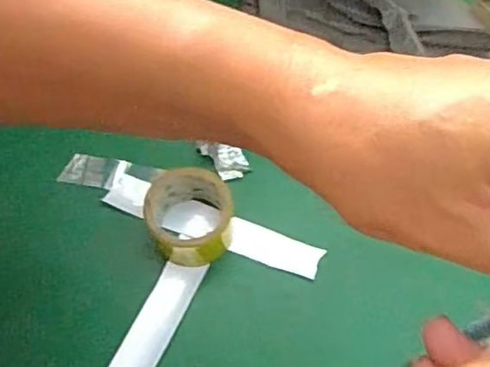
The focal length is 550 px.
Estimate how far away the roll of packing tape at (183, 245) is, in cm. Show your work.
Edges: (188, 167), (188, 267)
Real size ~ 11.1 cm
Size in pixels = 267 - 167 = 100 px
Depth = focal length * real size / size in pixels = 550 * 11.1 / 100 = 61.0 cm
